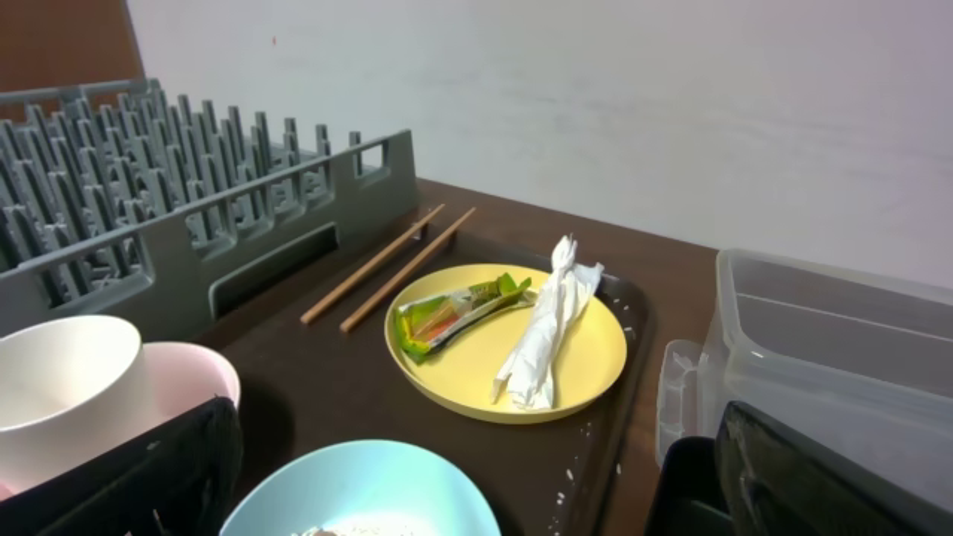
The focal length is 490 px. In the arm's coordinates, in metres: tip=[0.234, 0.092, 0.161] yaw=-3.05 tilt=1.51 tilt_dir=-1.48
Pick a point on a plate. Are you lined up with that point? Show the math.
Plate: pixel (451, 378)
Spot straight below the gripper: below the image
Error right in the image ≈ -0.013 m
Error up in the image ≈ 0.198 m
Image right, in the arm's axes = (cos(yaw), sin(yaw)) = (cos(-3.05), sin(-3.05)) = (-0.996, -0.091)
Image up, in the arm's axes = (-sin(yaw), cos(yaw)) = (0.091, -0.996)
Move = error right × image right + error up × image up = -0.013 × (-0.996, -0.091) + 0.198 × (0.091, -0.996) = (0.031, -0.196) m
Target = tip + move = (0.234, 0.092) + (0.031, -0.196) = (0.265, -0.104) m
Length of the move = √(0.031² + (-0.196)²) = 0.198 m
Lined up (within 0.02 m)? 0.198 ≥ 0.02, so no
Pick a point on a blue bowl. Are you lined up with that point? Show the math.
Blue bowl: pixel (375, 477)
Spot straight below the gripper: below the image
Error right in the image ≈ -0.046 m
Error up in the image ≈ 0.095 m
Image right, in the arm's axes = (cos(yaw), sin(yaw)) = (cos(-3.05), sin(-3.05)) = (-0.996, -0.091)
Image up, in the arm's axes = (-sin(yaw), cos(yaw)) = (0.091, -0.996)
Move = error right × image right + error up × image up = -0.046 × (-0.996, -0.091) + 0.095 × (0.091, -0.996) = (0.054, -0.090) m
Target = tip + move = (0.234, 0.092) + (0.054, -0.090) = (0.288, 0.002) m
Length of the move = √(0.054² + (-0.090)²) = 0.105 m
Lined up (within 0.02 m)? 0.105 ≥ 0.02, so no
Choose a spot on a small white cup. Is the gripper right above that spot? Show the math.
Small white cup: pixel (91, 416)
Spot straight below the gripper: below the image
Error right in the image ≈ -0.159 m
Error up in the image ≈ 0.080 m
Image right, in the arm's axes = (cos(yaw), sin(yaw)) = (cos(-3.05), sin(-3.05)) = (-0.996, -0.091)
Image up, in the arm's axes = (-sin(yaw), cos(yaw)) = (0.091, -0.996)
Move = error right × image right + error up × image up = -0.159 × (-0.996, -0.091) + 0.080 × (0.091, -0.996) = (0.166, -0.065) m
Target = tip + move = (0.234, 0.092) + (0.166, -0.065) = (0.400, 0.027) m
Length of the move = √(0.166² + (-0.065)²) = 0.178 m
Lined up (within 0.02 m)? 0.178 ≥ 0.02, so no
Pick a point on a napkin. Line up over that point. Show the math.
Napkin: pixel (568, 291)
Spot straight below the gripper: below the image
Error right in the image ≈ 0.081 m
Error up in the image ≈ 0.283 m
Image right, in the arm's axes = (cos(yaw), sin(yaw)) = (cos(-3.05), sin(-3.05)) = (-0.996, -0.091)
Image up, in the arm's axes = (-sin(yaw), cos(yaw)) = (0.091, -0.996)
Move = error right × image right + error up × image up = 0.081 × (-0.996, -0.091) + 0.283 × (0.091, -0.996) = (-0.055, -0.289) m
Target = tip + move = (0.234, 0.092) + (-0.055, -0.289) = (0.179, -0.197) m
Length of the move = √((-0.055)² + (-0.289)²) = 0.294 m
Lined up to begin with (within 0.02 m)? 0.294 ≥ 0.02, so no
